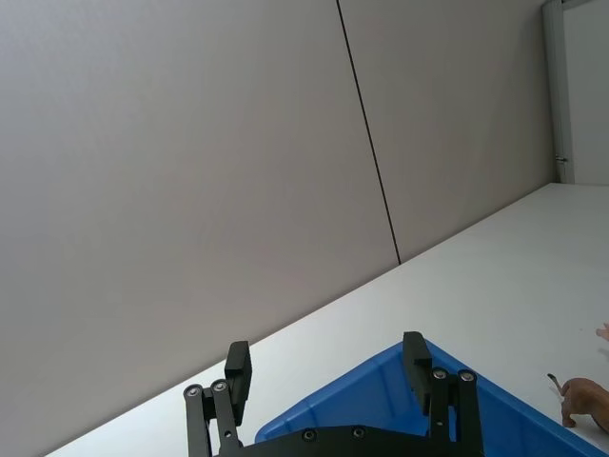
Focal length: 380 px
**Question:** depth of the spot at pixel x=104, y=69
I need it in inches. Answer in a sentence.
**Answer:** The spot at pixel x=104, y=69 is at a depth of 16.9 in.

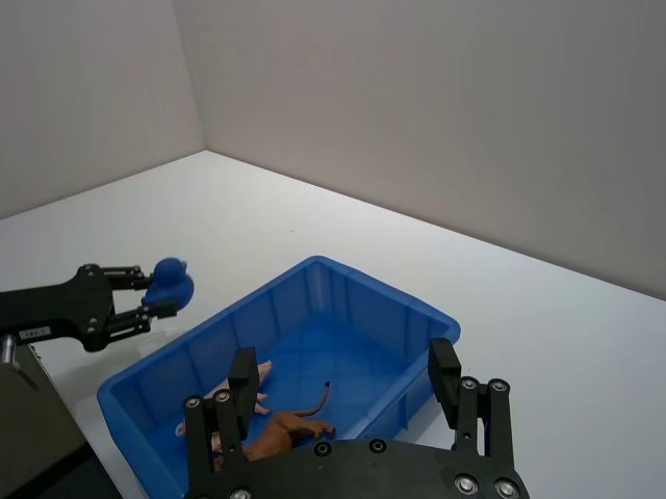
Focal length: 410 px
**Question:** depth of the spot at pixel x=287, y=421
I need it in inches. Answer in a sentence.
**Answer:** The spot at pixel x=287, y=421 is at a depth of 12.9 in.

